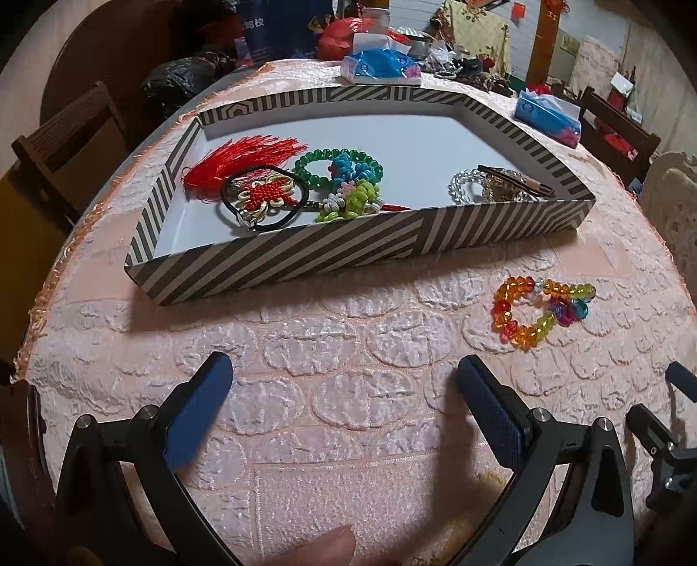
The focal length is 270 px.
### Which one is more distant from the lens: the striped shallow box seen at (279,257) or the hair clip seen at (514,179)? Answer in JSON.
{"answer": "hair clip"}

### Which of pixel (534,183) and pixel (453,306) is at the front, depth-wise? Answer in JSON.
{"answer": "pixel (453,306)"}

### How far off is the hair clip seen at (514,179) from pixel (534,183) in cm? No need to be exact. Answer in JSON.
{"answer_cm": 2}

